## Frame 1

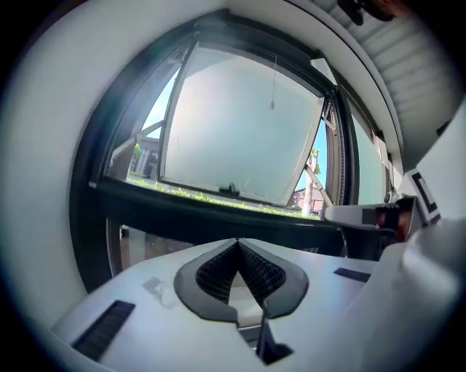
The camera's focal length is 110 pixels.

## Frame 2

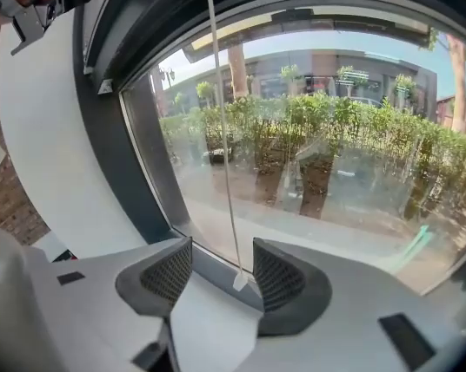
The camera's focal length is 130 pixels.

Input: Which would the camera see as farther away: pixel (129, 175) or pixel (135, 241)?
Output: pixel (135, 241)
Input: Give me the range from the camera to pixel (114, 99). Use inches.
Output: around 9.5 inches
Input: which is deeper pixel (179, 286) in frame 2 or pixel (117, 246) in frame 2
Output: pixel (117, 246) in frame 2
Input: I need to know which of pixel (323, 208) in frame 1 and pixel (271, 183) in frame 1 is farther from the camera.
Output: pixel (271, 183) in frame 1
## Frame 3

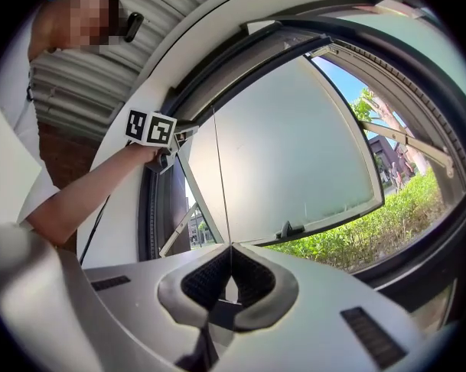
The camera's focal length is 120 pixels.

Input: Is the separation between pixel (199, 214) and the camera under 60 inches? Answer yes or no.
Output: yes
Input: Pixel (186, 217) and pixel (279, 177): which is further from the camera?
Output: pixel (186, 217)
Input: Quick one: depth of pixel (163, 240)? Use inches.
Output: around 16.1 inches
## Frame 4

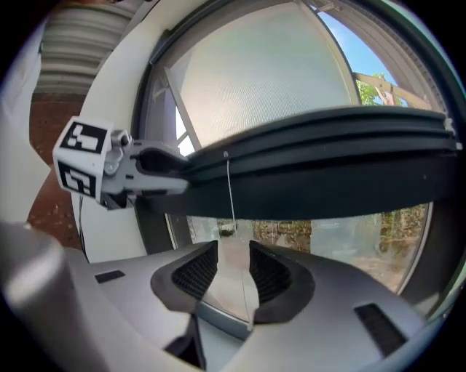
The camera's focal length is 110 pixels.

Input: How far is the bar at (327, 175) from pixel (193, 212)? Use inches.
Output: around 9.3 inches
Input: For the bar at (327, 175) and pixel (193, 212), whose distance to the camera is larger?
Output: pixel (193, 212)
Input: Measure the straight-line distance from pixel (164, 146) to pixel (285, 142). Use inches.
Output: around 7.8 inches
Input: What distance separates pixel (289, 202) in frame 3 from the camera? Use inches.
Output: around 17.3 inches
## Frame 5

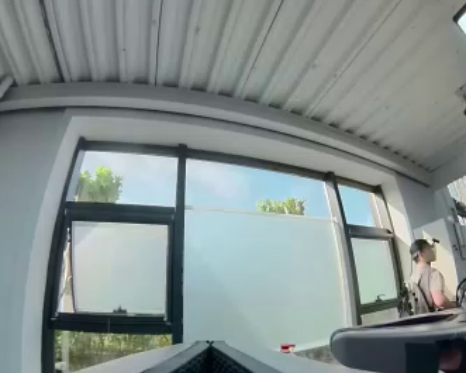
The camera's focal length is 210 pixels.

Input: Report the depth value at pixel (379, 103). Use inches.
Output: around 80.2 inches
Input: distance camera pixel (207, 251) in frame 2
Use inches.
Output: around 17.9 inches
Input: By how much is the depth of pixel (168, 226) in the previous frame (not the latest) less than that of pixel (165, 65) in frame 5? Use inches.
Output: 46.3 inches
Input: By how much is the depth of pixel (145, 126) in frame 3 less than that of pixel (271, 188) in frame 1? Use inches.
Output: 19.8 inches
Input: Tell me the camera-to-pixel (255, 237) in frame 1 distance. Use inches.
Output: around 9.9 inches
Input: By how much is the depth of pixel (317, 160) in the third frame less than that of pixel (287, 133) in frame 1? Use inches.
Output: 7.4 inches
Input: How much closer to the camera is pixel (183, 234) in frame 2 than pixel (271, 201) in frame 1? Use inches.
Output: 6.7 inches
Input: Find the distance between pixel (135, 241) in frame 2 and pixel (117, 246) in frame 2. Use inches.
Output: around 3.1 inches
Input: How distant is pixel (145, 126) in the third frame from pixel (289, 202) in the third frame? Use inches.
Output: around 19.9 inches
